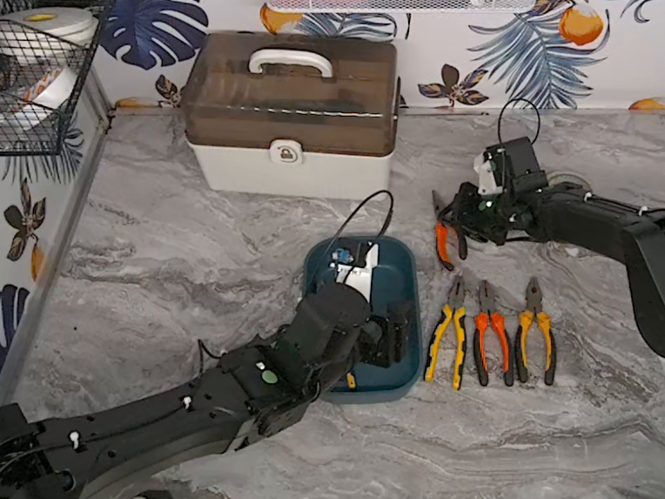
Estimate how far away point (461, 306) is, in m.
0.971
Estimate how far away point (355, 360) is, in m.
0.710
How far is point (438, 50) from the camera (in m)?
1.154
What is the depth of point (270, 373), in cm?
62.6
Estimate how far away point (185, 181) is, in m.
1.134
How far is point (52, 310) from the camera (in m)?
0.982
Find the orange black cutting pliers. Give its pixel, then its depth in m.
(534, 311), 0.962 m
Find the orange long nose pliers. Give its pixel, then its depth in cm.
(483, 320), 95.9 cm
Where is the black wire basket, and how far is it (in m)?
(4, 54), 0.824 m
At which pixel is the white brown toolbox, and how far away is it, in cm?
(269, 114), 95.2 cm
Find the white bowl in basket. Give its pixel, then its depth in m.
(26, 50), 0.818 m
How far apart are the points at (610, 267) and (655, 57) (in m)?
0.402
